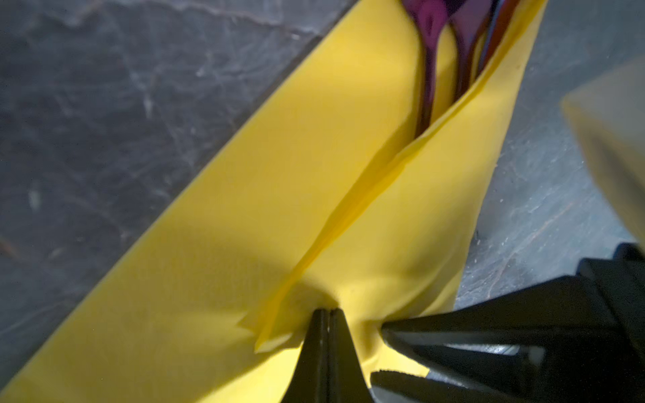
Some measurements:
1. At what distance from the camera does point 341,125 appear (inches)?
2.7 inches
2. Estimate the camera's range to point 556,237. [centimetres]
18.9 centimetres
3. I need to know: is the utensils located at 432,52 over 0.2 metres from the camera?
No
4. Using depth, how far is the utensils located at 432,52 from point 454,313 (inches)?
3.7 inches
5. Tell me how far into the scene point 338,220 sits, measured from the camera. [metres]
0.079 metres
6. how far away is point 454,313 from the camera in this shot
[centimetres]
9.5 centimetres
